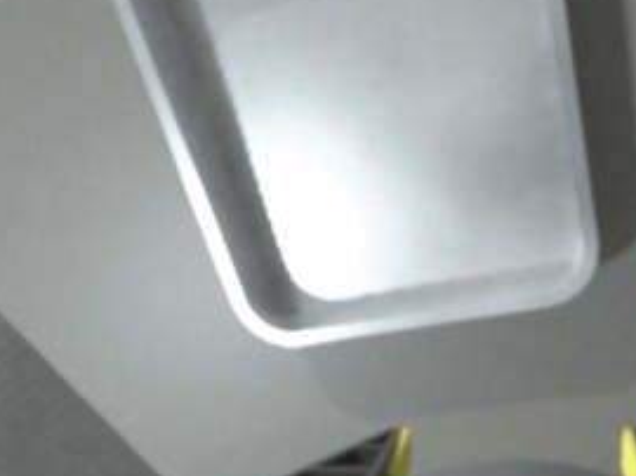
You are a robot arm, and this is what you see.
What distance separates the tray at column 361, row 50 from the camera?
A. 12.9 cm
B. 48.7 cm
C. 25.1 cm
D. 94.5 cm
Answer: C.
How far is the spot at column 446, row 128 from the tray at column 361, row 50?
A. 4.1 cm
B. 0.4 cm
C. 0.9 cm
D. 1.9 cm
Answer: A.
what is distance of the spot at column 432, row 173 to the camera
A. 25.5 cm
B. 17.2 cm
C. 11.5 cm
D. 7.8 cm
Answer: A.
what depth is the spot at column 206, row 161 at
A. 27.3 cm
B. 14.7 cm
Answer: A.
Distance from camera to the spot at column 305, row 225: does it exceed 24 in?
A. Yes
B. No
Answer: B.
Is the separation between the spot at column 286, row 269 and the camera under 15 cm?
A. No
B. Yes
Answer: A.
